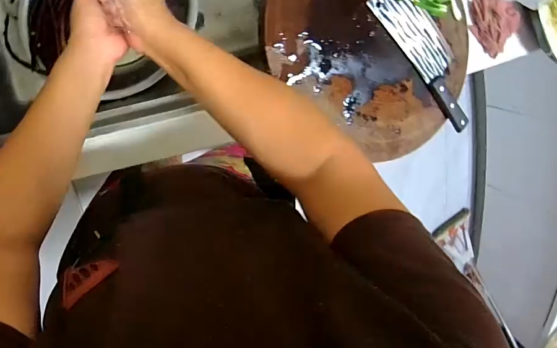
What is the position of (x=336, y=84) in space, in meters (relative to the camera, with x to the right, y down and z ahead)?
(0.089, -0.126, 0.546)

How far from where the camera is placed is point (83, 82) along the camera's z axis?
34.2 centimetres

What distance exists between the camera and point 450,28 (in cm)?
57.5

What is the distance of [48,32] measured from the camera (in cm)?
52.3

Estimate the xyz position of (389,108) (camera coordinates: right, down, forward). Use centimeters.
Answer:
(18.2, -9.6, 58.6)

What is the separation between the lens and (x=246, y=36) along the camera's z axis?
69.9 centimetres

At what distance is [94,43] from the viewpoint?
1.148ft

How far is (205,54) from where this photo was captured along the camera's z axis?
361mm

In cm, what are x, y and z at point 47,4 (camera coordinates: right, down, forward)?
(-38.2, -28.6, 50.9)

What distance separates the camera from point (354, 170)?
331 mm

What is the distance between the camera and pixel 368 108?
0.575 m

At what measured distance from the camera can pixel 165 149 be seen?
1.757 ft
